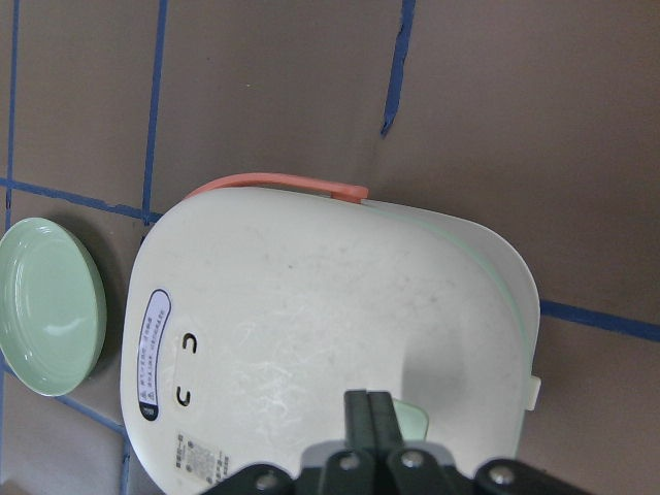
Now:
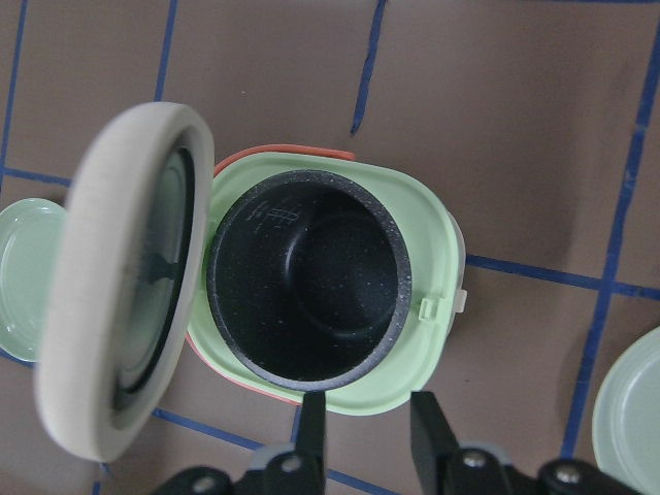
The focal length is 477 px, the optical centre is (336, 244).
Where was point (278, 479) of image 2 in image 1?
on the gripper
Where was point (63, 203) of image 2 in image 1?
[68, 221]
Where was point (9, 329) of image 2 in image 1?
[27, 357]
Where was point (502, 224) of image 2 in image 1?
[597, 261]
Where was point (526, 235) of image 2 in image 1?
[633, 278]
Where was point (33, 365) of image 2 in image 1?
[53, 395]
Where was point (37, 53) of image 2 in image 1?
[33, 51]
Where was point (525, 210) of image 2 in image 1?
[632, 242]
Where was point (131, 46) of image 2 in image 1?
[124, 36]
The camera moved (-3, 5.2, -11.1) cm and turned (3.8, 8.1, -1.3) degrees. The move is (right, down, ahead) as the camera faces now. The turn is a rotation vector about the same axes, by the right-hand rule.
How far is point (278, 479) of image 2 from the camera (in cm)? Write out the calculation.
Same point in image 1: it moves with the camera, so can't triangulate
Depth ≈ 10.7 cm
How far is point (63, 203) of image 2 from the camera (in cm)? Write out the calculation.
Same point in image 1: (68, 221)
Lens distortion: small
With the camera's turn undone = (68, 221) rotated by (-3.8, -8.1, 1.3) degrees = (-28, 245)
Disparity in x = -28 - 63 = -91 px
Pixels from centre = -28 - 336 = -364 px
Depth = (focal length · move right - pixels from centre · move ahead) / disparity = (477 · (-3) - (-364) · (-11.1)) / (-91) = (-1431 - 4040.4) / (-91) = -5471.4 / (-91) = 60.1 cm
